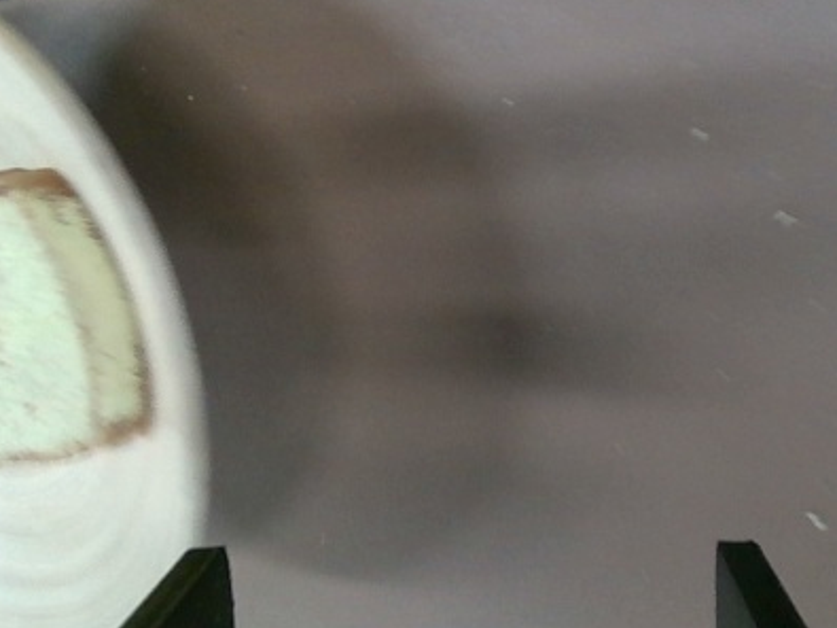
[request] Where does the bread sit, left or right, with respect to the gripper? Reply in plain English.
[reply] To center on the bread, the arm must translate left.
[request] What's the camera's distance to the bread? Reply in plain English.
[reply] The distance from the camera to the bread comes out to 31.3 centimetres.
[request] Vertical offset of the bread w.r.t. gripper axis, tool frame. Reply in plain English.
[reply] On the wrist cam picture, the bread is away from where the fingers aim, vertically, by 1.8 centimetres up.
